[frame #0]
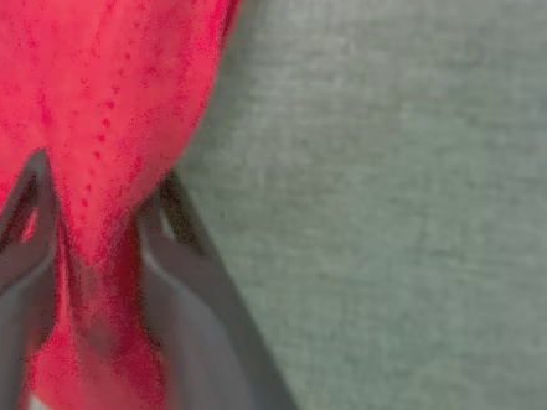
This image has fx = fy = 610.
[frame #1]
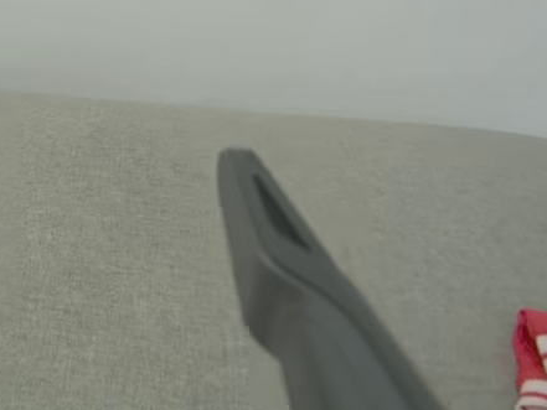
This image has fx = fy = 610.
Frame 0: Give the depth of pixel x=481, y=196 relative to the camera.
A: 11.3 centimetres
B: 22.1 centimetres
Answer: A: 11.3 centimetres
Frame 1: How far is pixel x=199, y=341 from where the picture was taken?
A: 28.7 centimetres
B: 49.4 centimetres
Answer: A: 28.7 centimetres
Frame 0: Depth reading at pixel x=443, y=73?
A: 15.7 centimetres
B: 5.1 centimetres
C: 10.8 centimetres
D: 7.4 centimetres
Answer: C: 10.8 centimetres
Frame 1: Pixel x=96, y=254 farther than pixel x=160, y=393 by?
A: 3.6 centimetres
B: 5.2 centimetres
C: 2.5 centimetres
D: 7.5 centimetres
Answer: B: 5.2 centimetres
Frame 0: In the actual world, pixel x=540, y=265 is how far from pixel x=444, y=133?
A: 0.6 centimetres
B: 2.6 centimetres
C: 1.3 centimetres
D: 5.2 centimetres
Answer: B: 2.6 centimetres
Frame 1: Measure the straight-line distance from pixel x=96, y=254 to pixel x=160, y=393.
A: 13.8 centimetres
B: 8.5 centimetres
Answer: B: 8.5 centimetres
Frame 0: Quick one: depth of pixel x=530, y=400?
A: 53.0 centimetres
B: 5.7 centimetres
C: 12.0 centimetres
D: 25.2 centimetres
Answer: C: 12.0 centimetres
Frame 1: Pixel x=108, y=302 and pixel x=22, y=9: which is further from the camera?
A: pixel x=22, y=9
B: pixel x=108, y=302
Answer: A: pixel x=22, y=9
